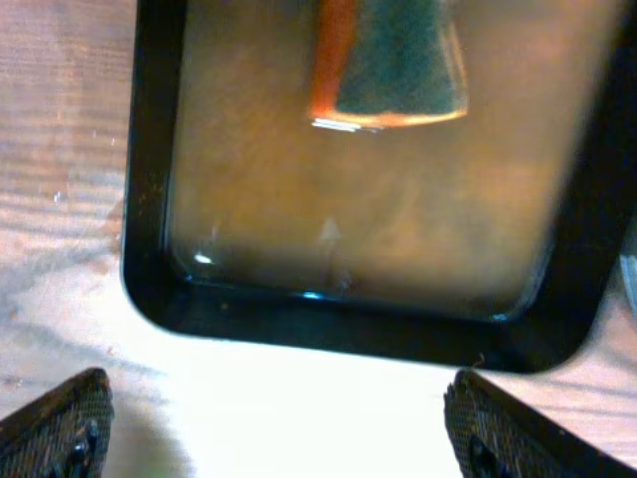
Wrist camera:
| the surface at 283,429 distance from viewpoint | 227 mm |
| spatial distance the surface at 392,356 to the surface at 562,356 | 71 mm |
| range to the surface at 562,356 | 185 mm |
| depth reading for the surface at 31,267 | 187 mm |
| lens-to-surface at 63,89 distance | 168 mm |
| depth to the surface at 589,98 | 193 mm |
